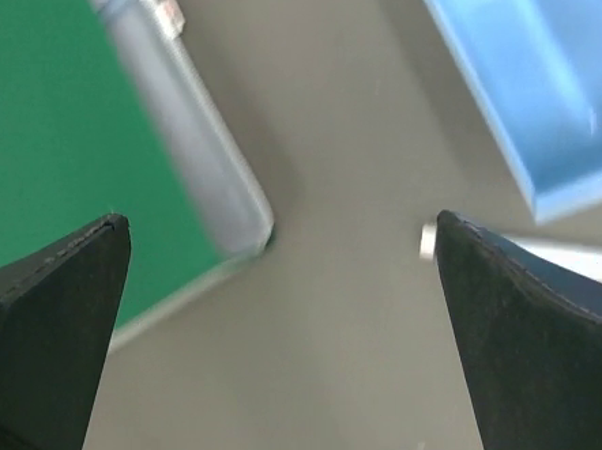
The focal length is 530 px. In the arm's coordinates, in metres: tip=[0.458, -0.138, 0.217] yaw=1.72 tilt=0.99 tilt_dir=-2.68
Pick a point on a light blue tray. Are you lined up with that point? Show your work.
Light blue tray: at (542, 31)
Going straight down, the gripper lands at: (417, 200)
Gap right in the image ≈ 0.070 m
Gap up in the image ≈ 0.093 m
Image right, in the arm's axes = (cos(yaw), sin(yaw)) = (cos(1.72), sin(1.72)) = (-0.149, 0.989)
Image up, in the arm's axes = (-sin(yaw), cos(yaw)) = (-0.989, -0.149)
Move = gap right × image right + gap up × image up = 0.070 × (-0.149, 0.989) + 0.093 × (-0.989, -0.149) = (-0.102, 0.055) m
Goal = tip + move = (0.458, -0.138) + (-0.102, 0.055) = (0.356, -0.083) m
Length of the move = √((-0.102)² + 0.055²) = 0.116 m
Lined up (within 0.02 m)? 0.116 ≥ 0.02, so no
